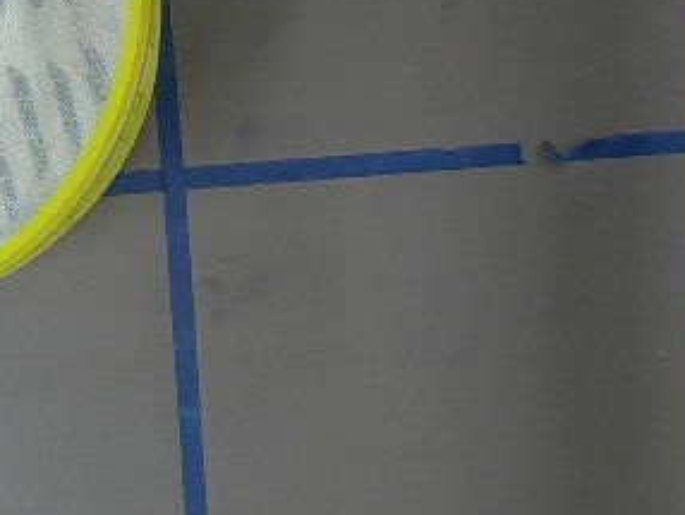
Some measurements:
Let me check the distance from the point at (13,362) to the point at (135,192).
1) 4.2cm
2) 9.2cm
2)
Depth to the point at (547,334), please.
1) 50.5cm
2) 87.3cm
1)
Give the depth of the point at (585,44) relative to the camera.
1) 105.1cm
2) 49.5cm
2)
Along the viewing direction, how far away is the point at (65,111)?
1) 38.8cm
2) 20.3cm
1)
